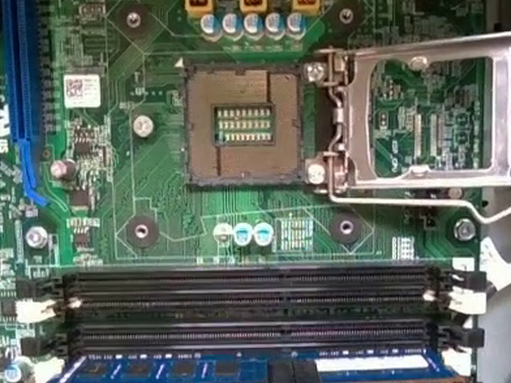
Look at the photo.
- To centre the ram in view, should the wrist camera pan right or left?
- Left
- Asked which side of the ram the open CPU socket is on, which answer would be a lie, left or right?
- Left
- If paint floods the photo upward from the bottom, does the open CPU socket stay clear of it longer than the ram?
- Yes
